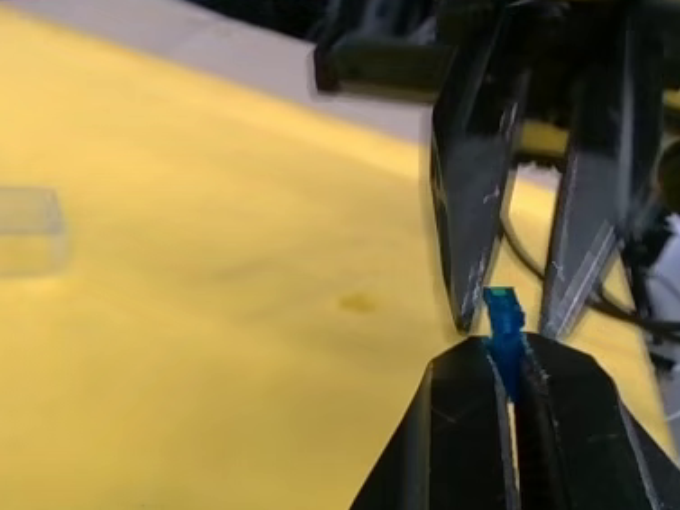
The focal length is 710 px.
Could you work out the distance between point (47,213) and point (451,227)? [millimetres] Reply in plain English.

A string stretched from point (47,213) to point (451,227) would measure 266 mm.

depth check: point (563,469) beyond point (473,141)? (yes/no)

No.

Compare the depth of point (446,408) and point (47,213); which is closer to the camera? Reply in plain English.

Weighing point (446,408) against point (47,213) for camera distance, the nearer is point (446,408).

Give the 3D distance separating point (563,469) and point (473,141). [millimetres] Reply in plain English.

In the real scene, point (563,469) and point (473,141) are separated by 80 mm, point to point.

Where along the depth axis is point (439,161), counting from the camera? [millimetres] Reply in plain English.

The depth at point (439,161) is 131 mm.

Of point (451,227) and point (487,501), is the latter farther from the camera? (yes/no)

No.

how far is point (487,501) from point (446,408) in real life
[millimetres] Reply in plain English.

The Euclidean distance from point (446,408) to point (487,501) measures 14 mm.

